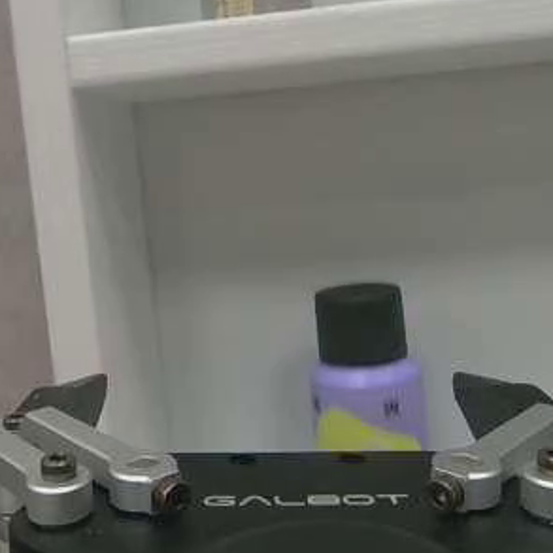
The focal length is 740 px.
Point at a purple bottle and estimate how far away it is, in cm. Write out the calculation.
Pixel: (367, 387)
Opposite edges: (318, 367), (419, 367)
Apparent span = 419 − 318 = 101 px
Physical span ≈ 3.8 cm
Distance = focal length × physical span / apparent span = 740 × 3.8 / 101 = 27.8 cm
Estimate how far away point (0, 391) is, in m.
0.333
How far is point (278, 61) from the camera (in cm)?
25.1
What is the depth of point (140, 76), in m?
0.253
